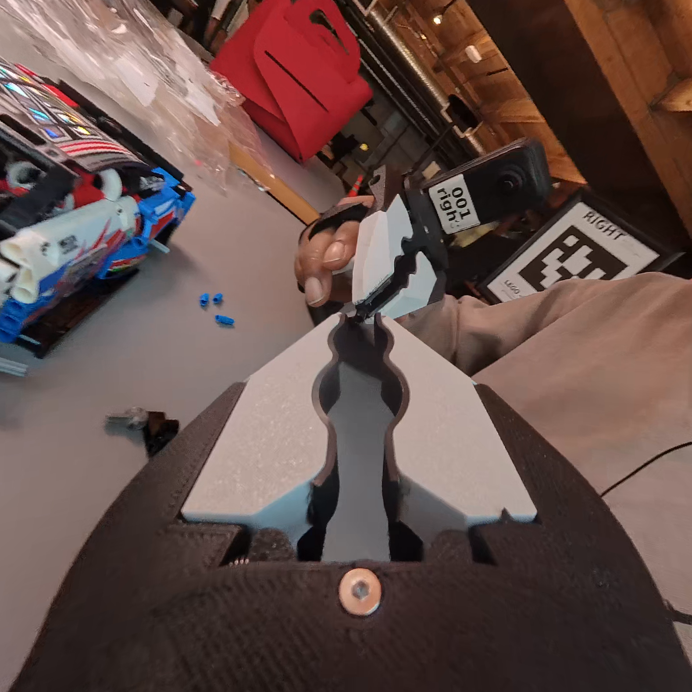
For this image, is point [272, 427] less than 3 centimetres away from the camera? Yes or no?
no
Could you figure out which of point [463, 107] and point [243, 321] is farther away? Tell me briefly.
Looks like point [463, 107].
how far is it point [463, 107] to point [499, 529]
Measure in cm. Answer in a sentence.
My estimate is 476.6 centimetres.
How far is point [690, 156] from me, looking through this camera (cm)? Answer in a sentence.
That's 351.3 centimetres.
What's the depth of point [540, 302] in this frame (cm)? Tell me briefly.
About 39.6 centimetres from the camera.
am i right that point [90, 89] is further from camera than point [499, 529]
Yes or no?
yes
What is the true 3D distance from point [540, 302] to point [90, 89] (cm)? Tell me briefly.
Just about 56.5 centimetres.
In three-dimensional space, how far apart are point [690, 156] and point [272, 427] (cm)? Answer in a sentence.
That's roughly 535.2 centimetres.
